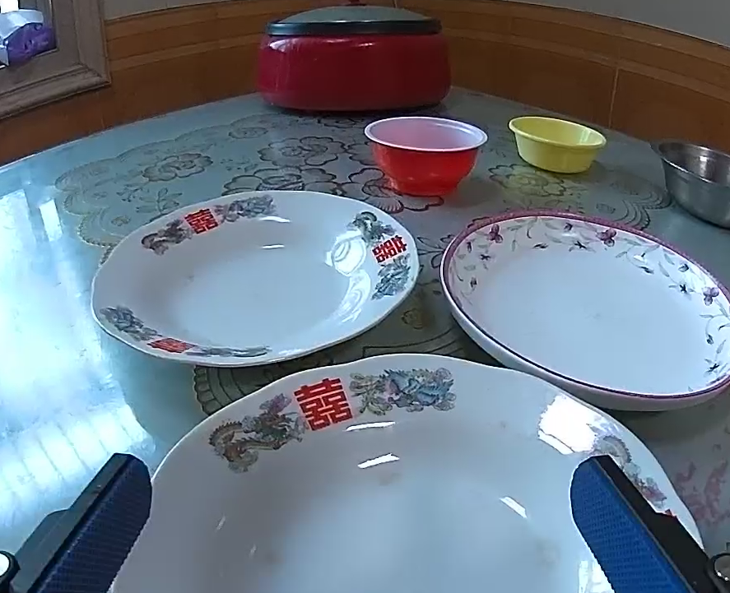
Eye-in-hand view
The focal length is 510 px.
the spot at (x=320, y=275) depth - 34 cm.
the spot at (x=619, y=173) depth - 56 cm.
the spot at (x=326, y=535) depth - 18 cm.
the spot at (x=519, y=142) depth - 55 cm.
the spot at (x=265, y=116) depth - 75 cm.
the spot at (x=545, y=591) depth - 16 cm.
